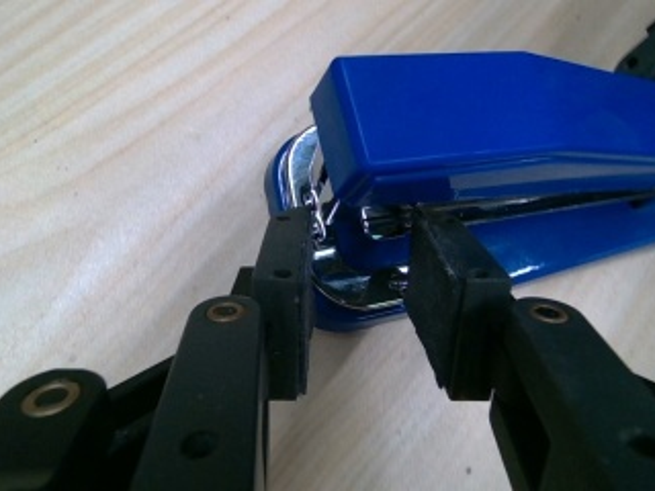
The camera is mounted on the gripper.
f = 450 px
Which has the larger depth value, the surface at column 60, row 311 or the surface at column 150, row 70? surface at column 150, row 70
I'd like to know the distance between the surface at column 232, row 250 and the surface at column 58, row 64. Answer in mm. 80
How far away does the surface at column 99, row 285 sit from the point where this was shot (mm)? 118
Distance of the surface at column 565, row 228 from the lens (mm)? 127
